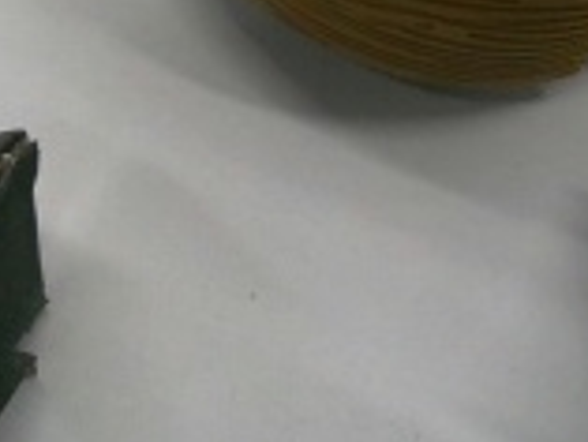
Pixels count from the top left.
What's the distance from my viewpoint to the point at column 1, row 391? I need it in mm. 89
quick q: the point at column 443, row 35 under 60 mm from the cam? No
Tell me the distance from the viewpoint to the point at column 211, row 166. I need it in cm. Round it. 11
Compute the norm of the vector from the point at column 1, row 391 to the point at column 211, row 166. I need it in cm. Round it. 4
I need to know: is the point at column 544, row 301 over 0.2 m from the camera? No
